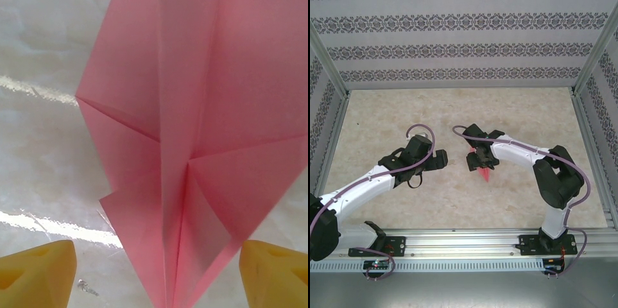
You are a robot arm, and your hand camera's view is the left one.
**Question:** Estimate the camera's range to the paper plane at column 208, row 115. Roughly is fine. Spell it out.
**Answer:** Twelve centimetres.

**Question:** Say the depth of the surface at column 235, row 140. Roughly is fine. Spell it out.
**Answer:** Twelve centimetres.

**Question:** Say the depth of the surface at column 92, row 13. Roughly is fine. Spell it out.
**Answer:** Eleven centimetres.

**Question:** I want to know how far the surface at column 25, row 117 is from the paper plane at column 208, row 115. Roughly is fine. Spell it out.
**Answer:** Eight centimetres.

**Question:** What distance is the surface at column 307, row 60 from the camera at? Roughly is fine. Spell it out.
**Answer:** Eleven centimetres.

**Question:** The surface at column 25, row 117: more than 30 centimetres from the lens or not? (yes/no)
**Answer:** No.

